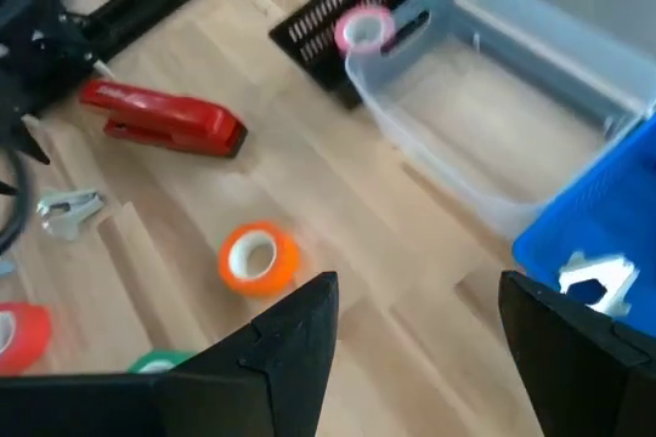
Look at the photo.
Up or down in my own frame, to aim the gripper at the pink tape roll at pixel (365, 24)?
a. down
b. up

b.

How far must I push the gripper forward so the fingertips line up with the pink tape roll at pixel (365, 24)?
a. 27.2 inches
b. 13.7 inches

b.

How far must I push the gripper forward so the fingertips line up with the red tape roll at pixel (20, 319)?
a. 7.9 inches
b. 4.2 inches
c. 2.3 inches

a.

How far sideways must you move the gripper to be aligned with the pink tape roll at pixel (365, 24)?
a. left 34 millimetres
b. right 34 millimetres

a.

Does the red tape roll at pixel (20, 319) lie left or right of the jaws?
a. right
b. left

b.

